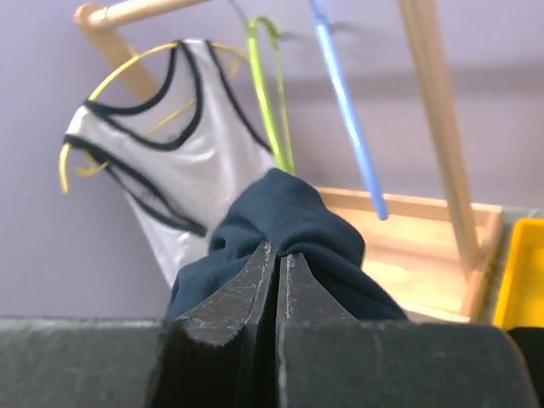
Prompt: Which is farther out, the point at (305, 77) or the point at (362, 152)? Answer in JSON.
Response: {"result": "point at (305, 77)"}

Prompt: Which is farther out, the point at (417, 11) or the point at (76, 370)? Answer in JSON.
Response: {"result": "point at (417, 11)"}

Prompt: The point at (76, 370) from the point at (417, 11), distance? Report lengths in centimeters. Answer in JSON.
Response: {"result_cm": 41.3}

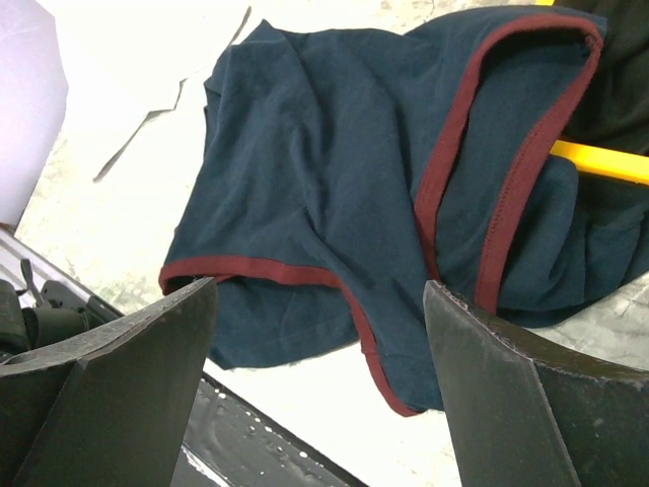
Prompt: Which is farther out, the point at (174, 411) or the point at (418, 178)? Answer in JSON.
Response: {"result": "point at (418, 178)"}

Prompt: Which is farther out, the point at (154, 270) or the point at (420, 399)? Answer in JSON.
Response: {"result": "point at (154, 270)"}

Prompt: The point at (420, 399) from the point at (418, 178), distance? Report lengths in centimeters. Answer in JSON.
Response: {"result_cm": 15.2}

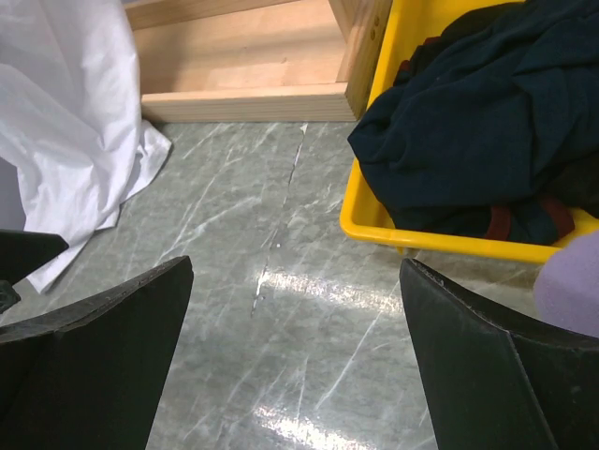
Prompt: Which is farther out, the point at (230, 156) or the point at (339, 256)? Answer in JSON.
Response: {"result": "point at (230, 156)"}

Prompt: Which is farther out, the point at (308, 41) or the point at (93, 319)? Answer in JSON.
Response: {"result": "point at (308, 41)"}

Prompt: The point at (80, 202) from the point at (308, 41), distance? Report lengths in centimeters. Answer in JSON.
Response: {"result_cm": 41.0}

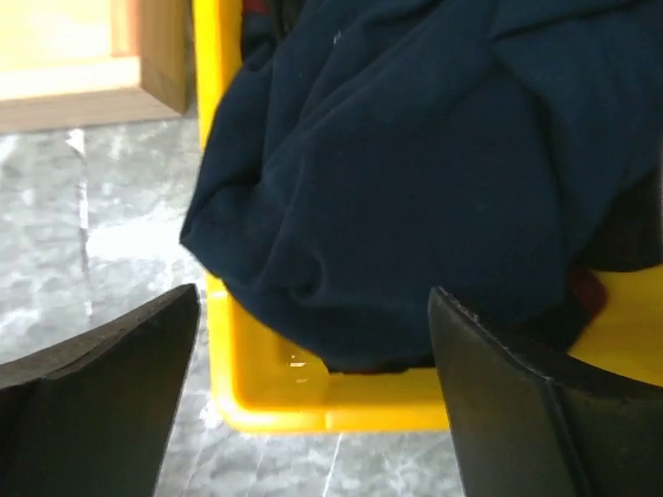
Prompt: Which is farther out, the point at (464, 409) or the point at (446, 443)? Answer in JSON.
Response: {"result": "point at (446, 443)"}

Prompt: Which is farther out, the point at (4, 163) or the point at (554, 143)? Answer in JSON.
Response: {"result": "point at (4, 163)"}

Prompt: The point at (4, 163) from the point at (429, 402), distance? Report lengths in centimeters. Answer in JSON.
Response: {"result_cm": 28.8}

